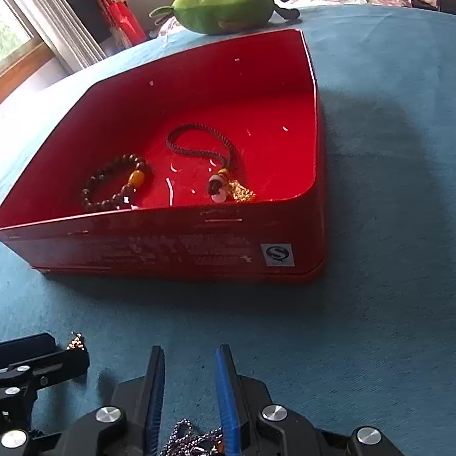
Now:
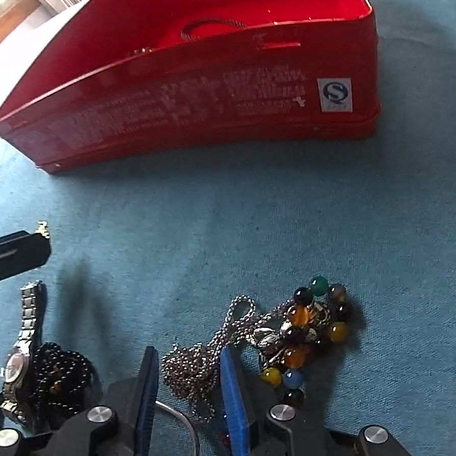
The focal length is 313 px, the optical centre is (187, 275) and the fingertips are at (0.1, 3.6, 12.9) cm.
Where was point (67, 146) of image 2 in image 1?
[55, 260]
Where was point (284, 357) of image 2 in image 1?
out of view
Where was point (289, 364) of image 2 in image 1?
out of view
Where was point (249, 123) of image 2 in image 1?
[205, 270]
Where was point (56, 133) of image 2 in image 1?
[46, 250]
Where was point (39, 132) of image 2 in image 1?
[31, 246]
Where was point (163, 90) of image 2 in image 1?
[131, 240]
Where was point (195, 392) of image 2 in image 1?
out of view
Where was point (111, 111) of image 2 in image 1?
[90, 246]
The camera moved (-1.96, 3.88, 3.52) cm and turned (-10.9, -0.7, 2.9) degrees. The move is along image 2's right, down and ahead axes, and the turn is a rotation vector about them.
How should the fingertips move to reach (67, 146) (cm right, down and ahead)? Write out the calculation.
Same point in image 1: (55, 260)
Lens distortion: too large to triangulate
Depth by eye ~ 18.9 cm
Right of the camera ~ -8.2 cm
Down from the camera ~ -8.8 cm
Offset = (right, down, depth) - fingertips = (-8.2, -8.8, 18.9) - (0.1, 3.6, 12.9) = (-8.3, -12.4, 6.0) cm
If I closed now, would that point be between the fingertips? no
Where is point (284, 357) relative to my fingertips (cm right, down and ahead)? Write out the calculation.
Same point in image 1: out of view, so can't triangulate
Depth by eye ~ 11.2 cm
Right of the camera ~ 3.7 cm
Down from the camera ~ 3.1 cm
Offset = (right, down, depth) - fingertips = (3.7, 3.1, 11.2) - (0.1, 3.6, 12.9) = (3.6, -0.5, -1.7) cm
If I closed now, would that point be between the fingertips? maybe
